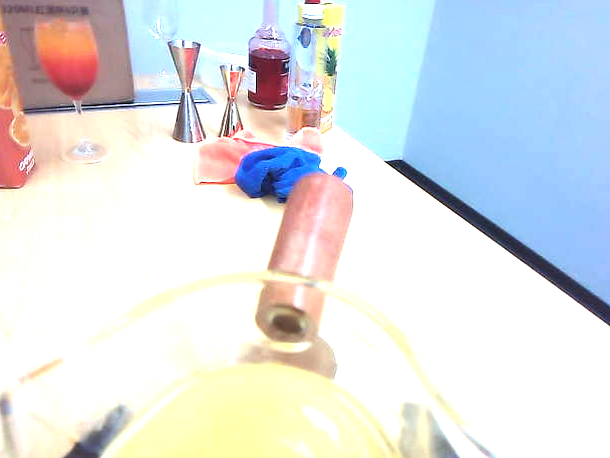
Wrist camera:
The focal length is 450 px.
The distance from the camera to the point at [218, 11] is 1.79 metres.
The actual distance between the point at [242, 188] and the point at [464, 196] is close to 1.81 metres.
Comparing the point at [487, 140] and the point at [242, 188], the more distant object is the point at [487, 140].
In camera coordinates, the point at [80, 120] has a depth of 0.86 metres.
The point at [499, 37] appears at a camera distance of 1.88 metres.
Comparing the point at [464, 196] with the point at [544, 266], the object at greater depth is the point at [464, 196].
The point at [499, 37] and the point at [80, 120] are 1.69 metres apart.
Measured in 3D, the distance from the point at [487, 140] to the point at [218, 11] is 1.26 metres.
